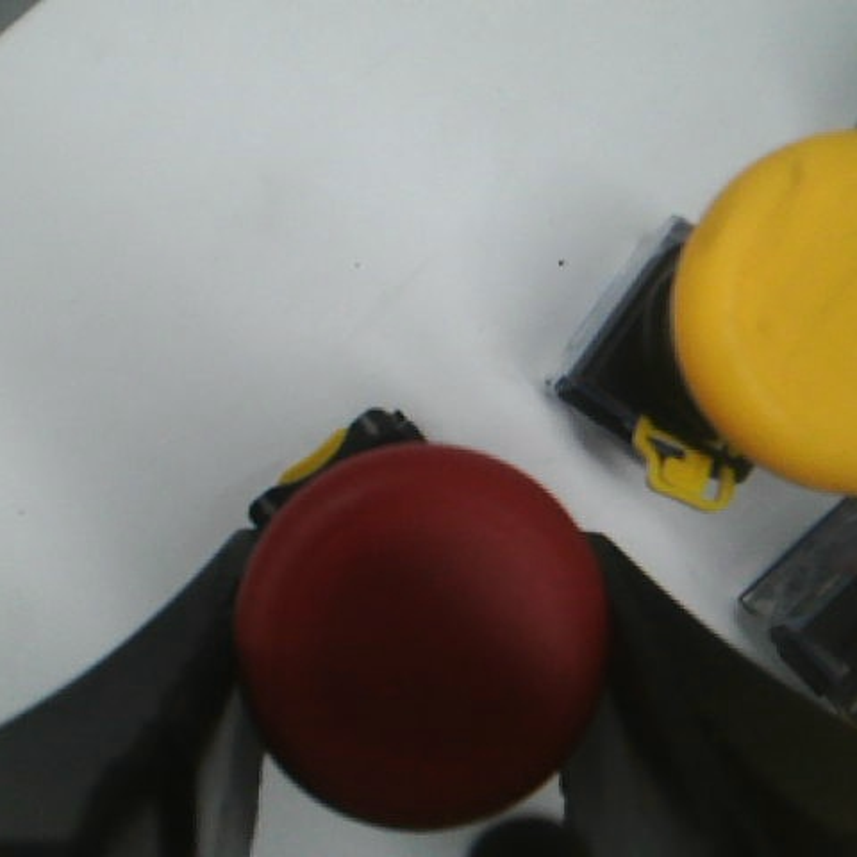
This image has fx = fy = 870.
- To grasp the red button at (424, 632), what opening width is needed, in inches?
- That'd be about 1.6 in.
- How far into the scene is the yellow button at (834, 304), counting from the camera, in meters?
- I'd say 0.090 m.
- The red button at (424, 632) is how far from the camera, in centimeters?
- Approximately 9.1 cm.
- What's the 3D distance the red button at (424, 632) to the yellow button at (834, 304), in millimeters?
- I'd say 54 mm.
